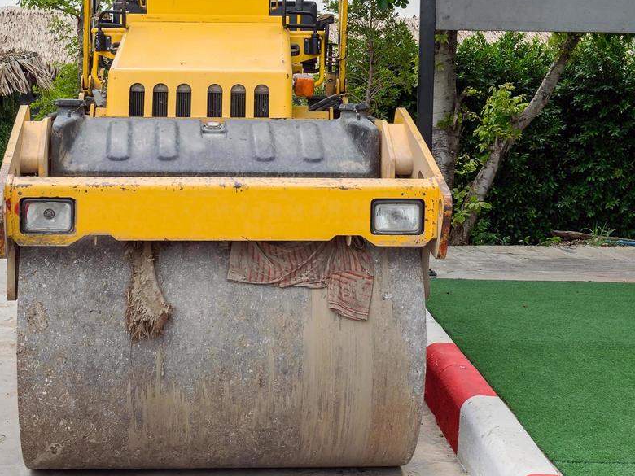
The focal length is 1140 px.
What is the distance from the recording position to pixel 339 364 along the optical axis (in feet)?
13.9

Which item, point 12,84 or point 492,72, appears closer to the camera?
point 492,72

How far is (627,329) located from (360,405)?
10.1 feet

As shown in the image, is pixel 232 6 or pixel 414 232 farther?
pixel 232 6

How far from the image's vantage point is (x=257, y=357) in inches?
166

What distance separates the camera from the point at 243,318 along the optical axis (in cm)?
420

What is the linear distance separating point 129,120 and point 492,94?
22.7 feet

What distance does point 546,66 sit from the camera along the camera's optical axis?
1184cm

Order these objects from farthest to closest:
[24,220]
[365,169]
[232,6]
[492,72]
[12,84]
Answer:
[12,84]
[492,72]
[232,6]
[365,169]
[24,220]

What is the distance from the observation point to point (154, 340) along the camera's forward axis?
4.15 metres

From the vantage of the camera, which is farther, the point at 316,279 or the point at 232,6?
the point at 232,6

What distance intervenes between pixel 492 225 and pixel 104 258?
8.29 metres

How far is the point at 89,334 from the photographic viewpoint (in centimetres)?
412

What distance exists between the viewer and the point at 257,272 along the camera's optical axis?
4.22 meters

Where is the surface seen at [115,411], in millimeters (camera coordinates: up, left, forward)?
(-640, 747, 4190)

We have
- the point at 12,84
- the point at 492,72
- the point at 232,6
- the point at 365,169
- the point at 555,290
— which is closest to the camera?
the point at 365,169

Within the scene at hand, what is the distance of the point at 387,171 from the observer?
4.75 m

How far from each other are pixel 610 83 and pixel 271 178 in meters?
8.11

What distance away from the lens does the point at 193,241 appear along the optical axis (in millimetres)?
4160

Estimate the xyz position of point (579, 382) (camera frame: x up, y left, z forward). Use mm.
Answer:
(-691, -1255, 5571)

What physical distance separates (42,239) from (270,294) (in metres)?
0.85

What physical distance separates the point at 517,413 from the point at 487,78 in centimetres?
727

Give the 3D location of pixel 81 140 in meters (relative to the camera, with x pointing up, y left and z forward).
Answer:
(0.41, 0.98, 4.68)
